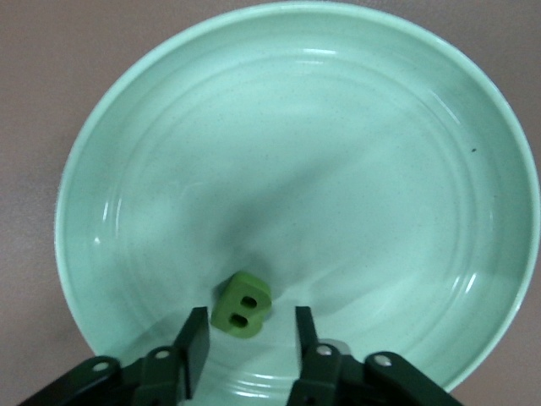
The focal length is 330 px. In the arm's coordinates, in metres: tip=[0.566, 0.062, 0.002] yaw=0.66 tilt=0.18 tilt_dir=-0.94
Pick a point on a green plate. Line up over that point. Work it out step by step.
Green plate: pixel (318, 148)
Where the gripper would land: (250, 323)
Offset right in the image ≈ 0.033 m
Offset up in the image ≈ 0.086 m
Image right, in the arm's axes = (cos(yaw), sin(yaw)) = (cos(0.66), sin(0.66)) = (0.790, 0.613)
Image up, in the arm's axes = (-sin(yaw), cos(yaw)) = (-0.613, 0.790)
Move = offset right × image right + offset up × image up = 0.033 × (0.790, 0.613) + 0.086 × (-0.613, 0.790) = (-0.027, 0.088) m
New position = tip + move = (0.566, 0.062) + (-0.027, 0.088) = (0.539, 0.150) m
Length of the move = √((-0.027)² + 0.088²) = 0.092 m
Lined up before the move (within 0.02 m)? 0.092 ≥ 0.02, so no
